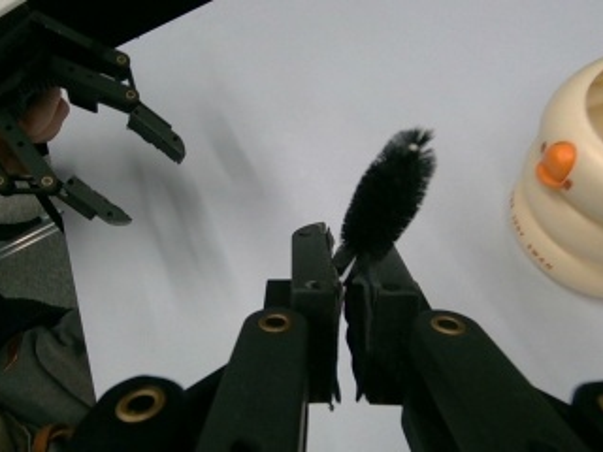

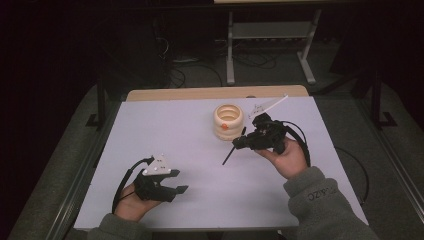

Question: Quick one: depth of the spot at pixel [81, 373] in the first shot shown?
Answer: 38.1 centimeters

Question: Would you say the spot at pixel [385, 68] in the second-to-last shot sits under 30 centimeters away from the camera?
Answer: No

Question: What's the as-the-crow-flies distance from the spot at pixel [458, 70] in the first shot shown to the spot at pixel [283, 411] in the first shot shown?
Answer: 34.4 centimeters

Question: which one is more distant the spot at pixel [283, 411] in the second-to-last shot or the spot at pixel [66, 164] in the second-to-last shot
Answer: The spot at pixel [66, 164] in the second-to-last shot

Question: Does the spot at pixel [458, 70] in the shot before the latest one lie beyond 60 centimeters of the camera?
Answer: No

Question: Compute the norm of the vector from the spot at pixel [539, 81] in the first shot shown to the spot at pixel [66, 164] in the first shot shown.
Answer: 41.4 centimeters

